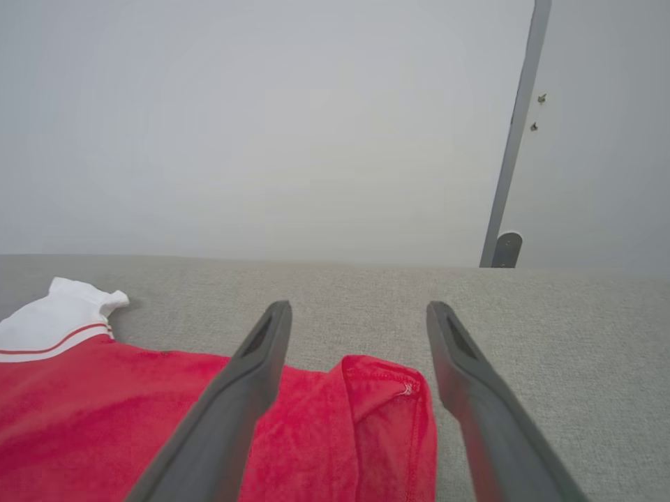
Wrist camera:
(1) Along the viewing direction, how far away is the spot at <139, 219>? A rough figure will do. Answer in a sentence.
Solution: In camera coordinates, the spot at <139, 219> has a depth of 65 centimetres.
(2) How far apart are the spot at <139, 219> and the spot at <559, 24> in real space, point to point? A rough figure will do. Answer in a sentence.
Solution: The direct distance between the spot at <139, 219> and the spot at <559, 24> works out to 72 centimetres.
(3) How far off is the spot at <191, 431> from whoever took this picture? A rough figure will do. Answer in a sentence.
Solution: From the viewpoint of this photo, the spot at <191, 431> is 7 centimetres away.
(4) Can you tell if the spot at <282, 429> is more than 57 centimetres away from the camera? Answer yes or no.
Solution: No.
